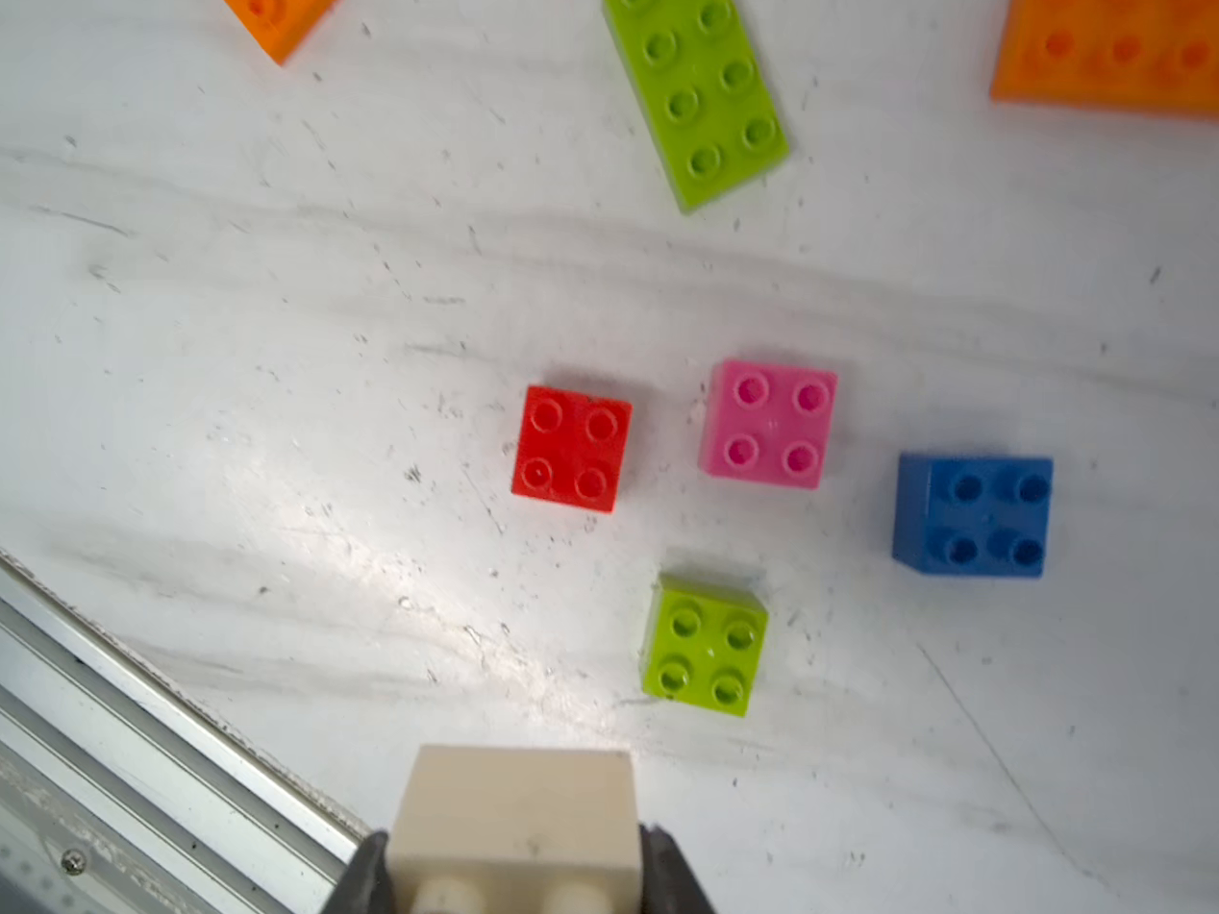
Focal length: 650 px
Prompt: Which direction should the pink brick at (770, 404) be nudged, right or left, to bring it sideways toward the red plastic brick at (572, 440) in the picture?
Response: left

Prompt: If you packed items into a bag while scanning the picture left to right, would the red plastic brick at (572, 440) go in after the pink brick at (770, 404)?
Response: no

